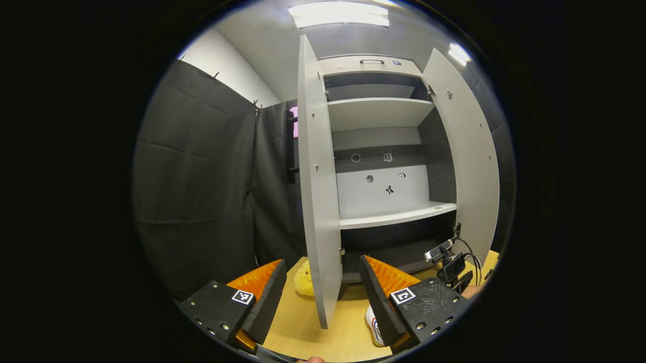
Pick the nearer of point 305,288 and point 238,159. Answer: point 305,288
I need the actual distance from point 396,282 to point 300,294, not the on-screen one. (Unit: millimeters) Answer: 600 mm
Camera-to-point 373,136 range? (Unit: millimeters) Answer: 744 mm
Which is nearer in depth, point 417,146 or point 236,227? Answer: point 417,146
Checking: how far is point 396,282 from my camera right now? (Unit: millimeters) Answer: 92 mm
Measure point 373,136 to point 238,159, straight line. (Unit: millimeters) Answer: 960 mm
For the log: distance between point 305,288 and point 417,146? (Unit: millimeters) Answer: 904 mm
